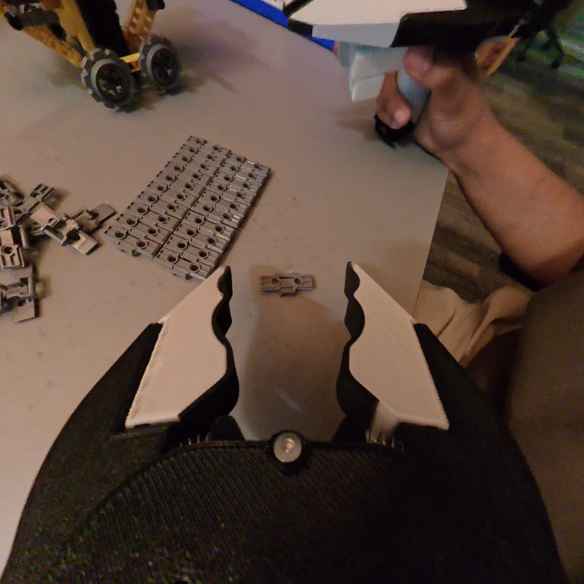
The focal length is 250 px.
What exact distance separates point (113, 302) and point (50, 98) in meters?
0.21

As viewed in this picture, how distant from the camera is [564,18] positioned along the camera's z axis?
2.44 meters

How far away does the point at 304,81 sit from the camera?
0.29 metres

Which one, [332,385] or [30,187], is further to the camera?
[30,187]

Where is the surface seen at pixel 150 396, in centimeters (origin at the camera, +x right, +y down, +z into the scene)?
(-3.8, 2.8, 6.6)

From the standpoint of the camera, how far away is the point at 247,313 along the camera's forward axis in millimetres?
168

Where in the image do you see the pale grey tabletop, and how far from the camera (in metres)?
(331, 164), 0.239 metres

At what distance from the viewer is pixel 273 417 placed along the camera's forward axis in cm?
14.6

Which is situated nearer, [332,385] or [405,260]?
[332,385]

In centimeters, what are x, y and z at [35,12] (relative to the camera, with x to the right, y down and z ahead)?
(-18.7, -20.4, 17.9)

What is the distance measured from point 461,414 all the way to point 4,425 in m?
0.20

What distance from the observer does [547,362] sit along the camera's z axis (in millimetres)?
177

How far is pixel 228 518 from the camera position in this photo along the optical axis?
0.139ft

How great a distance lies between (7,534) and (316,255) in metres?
0.22

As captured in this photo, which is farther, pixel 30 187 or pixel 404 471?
pixel 30 187

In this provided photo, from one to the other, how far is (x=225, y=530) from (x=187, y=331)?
0.06 m

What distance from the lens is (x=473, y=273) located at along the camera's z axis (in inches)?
46.22

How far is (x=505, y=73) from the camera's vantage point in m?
2.10
